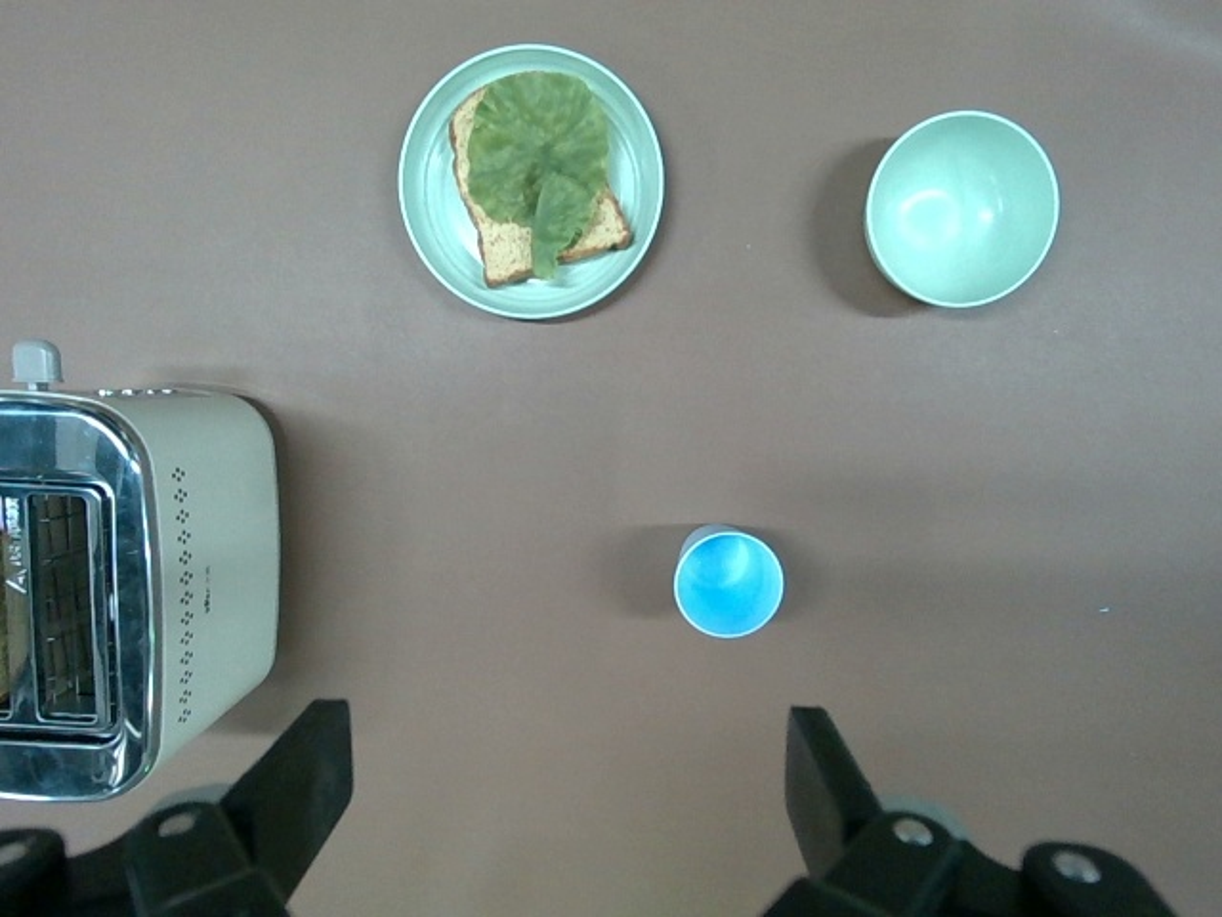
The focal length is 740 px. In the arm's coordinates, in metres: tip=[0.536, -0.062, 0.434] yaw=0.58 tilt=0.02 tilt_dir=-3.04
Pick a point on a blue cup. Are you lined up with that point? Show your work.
Blue cup: at (728, 574)
Going straight down, the gripper lands at: (615, 500)
Gap right in the picture ≈ 0.088 m
Gap up in the picture ≈ -0.059 m
Picture right, in the arm's axes = (cos(yaw), sin(yaw)) = (cos(0.58), sin(0.58)) = (0.836, 0.548)
Picture up, in the arm's axes = (-sin(yaw), cos(yaw)) = (-0.548, 0.836)
Move = gap right · picture right + gap up · picture up = 0.088 · (0.836, 0.548) + (-0.059) · (-0.548, 0.836) = (0.106, -0.001) m
Goal = tip + move = (0.536, -0.062) + (0.106, -0.001) = (0.642, -0.063) m
Length of the move = √(0.106² + (-0.001)²) = 0.106 m
Lined up (within 0.02 m)? 0.106 ≥ 0.02, so no
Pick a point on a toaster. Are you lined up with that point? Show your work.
Toaster: at (138, 491)
Going straight down, the gripper lands at: (615, 500)
Gap right in the picture ≈ -0.276 m
Gap up in the picture ≈ 0.033 m
Picture right, in the arm's axes = (cos(yaw), sin(yaw)) = (cos(0.58), sin(0.58)) = (0.836, 0.548)
Picture up, in the arm's axes = (-sin(yaw), cos(yaw)) = (-0.548, 0.836)
Move = gap right · picture right + gap up · picture up = -0.276 · (0.836, 0.548) + 0.033 · (-0.548, 0.836) = (-0.249, -0.124) m
Goal = tip + move = (0.536, -0.062) + (-0.249, -0.124) = (0.287, -0.186) m
Length of the move = √((-0.249)² + (-0.124)²) = 0.278 m
Lined up (within 0.02 m)? 0.278 ≥ 0.02, so no
